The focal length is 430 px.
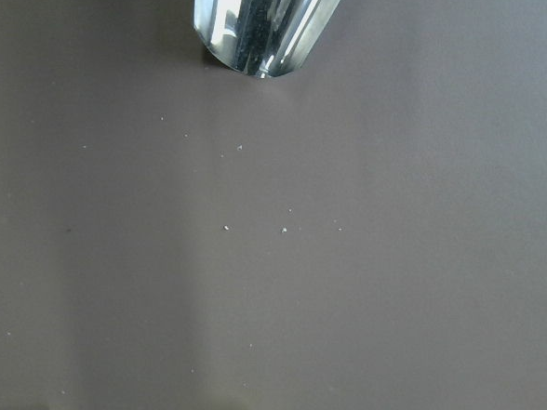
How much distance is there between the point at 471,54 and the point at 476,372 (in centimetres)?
22.1

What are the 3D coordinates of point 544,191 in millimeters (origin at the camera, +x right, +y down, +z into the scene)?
(182, -9, 289)

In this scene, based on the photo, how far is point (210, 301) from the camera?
0.985 ft

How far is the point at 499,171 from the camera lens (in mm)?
286

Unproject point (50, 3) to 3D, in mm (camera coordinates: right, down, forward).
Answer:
(-138, -125, 265)

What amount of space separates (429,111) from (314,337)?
0.568 ft

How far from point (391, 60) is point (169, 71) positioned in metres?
0.14

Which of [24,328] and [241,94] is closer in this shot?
[241,94]

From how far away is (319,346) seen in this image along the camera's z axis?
30.7 centimetres

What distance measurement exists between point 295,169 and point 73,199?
150mm

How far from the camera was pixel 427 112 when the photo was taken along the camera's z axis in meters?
0.28

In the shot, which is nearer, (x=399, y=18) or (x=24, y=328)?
(x=399, y=18)

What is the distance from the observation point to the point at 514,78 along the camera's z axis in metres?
0.28

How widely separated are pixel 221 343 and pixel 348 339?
3.53 inches

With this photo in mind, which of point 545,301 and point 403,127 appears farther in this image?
point 545,301

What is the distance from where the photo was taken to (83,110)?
0.28m

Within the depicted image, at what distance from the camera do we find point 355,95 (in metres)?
0.28

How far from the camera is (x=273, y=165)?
0.28m

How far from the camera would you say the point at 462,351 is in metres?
0.31

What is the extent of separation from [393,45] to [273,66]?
0.261 feet

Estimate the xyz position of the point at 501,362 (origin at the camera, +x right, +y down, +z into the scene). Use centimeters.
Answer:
(16.4, 11.3, 31.0)
